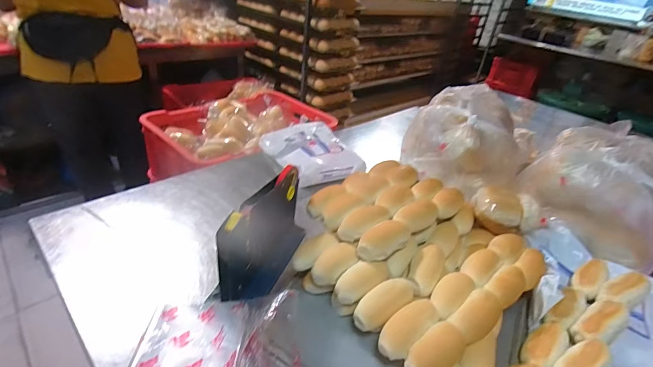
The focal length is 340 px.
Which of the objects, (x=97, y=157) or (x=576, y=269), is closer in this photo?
(x=576, y=269)

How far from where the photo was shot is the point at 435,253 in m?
0.54

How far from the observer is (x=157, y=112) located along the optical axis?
1002 millimetres

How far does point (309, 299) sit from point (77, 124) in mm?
1217

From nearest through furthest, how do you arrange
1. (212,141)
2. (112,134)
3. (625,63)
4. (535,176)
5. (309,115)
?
(535,176) < (212,141) < (309,115) < (112,134) < (625,63)

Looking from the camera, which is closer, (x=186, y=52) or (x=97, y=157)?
(x=97, y=157)

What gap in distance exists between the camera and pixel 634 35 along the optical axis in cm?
202.0

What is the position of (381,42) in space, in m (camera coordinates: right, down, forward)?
(0.391, -1.010, 2.465)

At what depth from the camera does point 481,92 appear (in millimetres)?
882

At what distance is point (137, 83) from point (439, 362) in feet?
4.96

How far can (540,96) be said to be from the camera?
2.31 metres

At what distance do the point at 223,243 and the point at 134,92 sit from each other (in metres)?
1.29

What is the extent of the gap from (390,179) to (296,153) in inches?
10.44

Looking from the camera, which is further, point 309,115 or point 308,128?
point 309,115

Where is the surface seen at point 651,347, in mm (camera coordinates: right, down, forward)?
(447, 225, 473)

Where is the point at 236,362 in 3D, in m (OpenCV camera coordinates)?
(-0.109, 0.215, 0.414)

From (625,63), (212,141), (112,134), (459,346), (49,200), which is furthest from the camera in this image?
(625,63)

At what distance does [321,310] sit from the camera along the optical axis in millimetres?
501

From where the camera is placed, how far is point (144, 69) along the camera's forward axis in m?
1.59

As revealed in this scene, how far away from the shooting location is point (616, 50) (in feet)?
7.02

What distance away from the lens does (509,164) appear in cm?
70.1

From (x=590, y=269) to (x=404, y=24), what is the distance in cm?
229.7

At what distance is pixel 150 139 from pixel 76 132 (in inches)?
21.87
